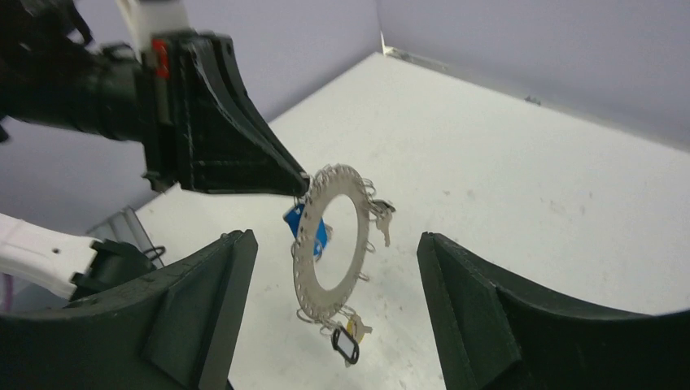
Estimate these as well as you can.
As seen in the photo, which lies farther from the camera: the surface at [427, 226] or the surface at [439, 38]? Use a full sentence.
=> Of the surface at [427, 226] and the surface at [439, 38], the one sitting further away is the surface at [439, 38].
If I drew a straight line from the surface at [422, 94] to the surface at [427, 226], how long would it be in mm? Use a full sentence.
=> From the surface at [422, 94] to the surface at [427, 226] it is 335 mm.
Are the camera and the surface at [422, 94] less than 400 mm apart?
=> no
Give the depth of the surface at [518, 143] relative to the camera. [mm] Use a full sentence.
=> The estimated depth of the surface at [518, 143] from the camera is 593 mm.
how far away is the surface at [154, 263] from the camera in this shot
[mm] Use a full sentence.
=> The surface at [154, 263] lies at roughly 588 mm from the camera.
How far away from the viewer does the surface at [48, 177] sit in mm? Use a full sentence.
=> The distance between the lens and the surface at [48, 177] is 604 mm.
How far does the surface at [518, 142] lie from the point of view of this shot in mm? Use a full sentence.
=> The camera's distance to the surface at [518, 142] comes out to 595 mm.
